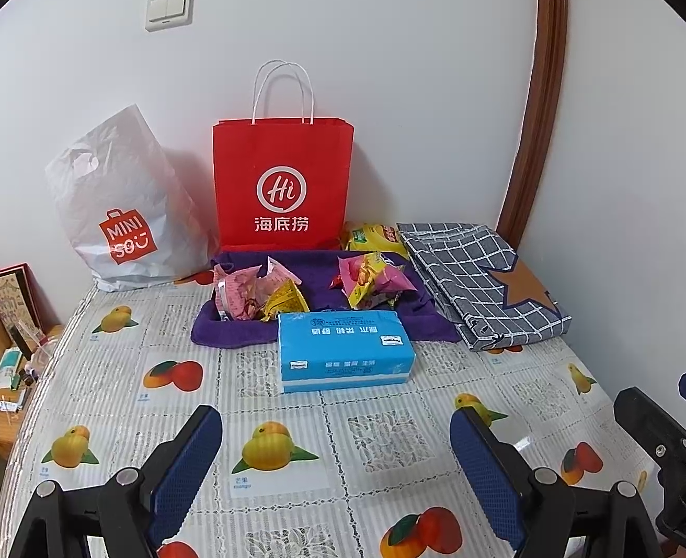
Calculate the distance from the red paper bag near column 284, row 190 to the folded checked cloth near column 483, row 279. Roughly is fine.

About 41 centimetres, straight-line.

In this image, is the blue tissue pack near column 344, row 349 over 20 centimetres away from the camera? Reply YES or NO.

YES

In this picture, how far from the camera is the red paper bag near column 284, row 190? Roughly is fine.

Roughly 53 centimetres from the viewpoint.

Of the two, the white Miniso bag near column 125, row 211 and the yellow bag near column 373, row 237, which is closest to the camera?

Closer: the white Miniso bag

Okay, the spot at pixel column 320, row 435 versus the purple cloth near column 310, row 268: which one's closer to the camera?

Going with the spot at pixel column 320, row 435.

